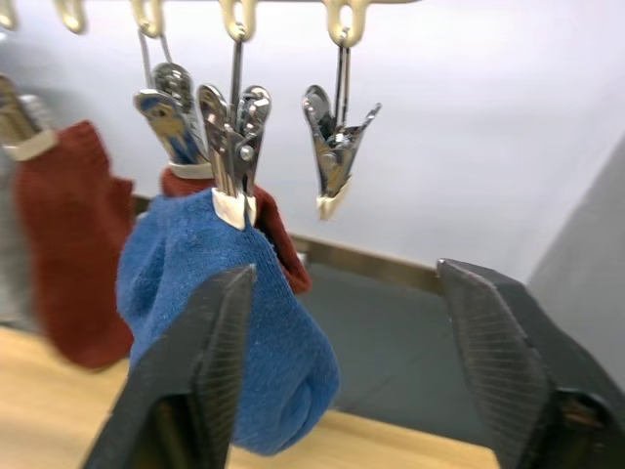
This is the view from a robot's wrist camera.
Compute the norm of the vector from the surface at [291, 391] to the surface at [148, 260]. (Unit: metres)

0.088 meters

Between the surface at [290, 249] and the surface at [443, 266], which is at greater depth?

The surface at [290, 249]

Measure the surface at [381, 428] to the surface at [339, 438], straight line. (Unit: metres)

0.034 meters

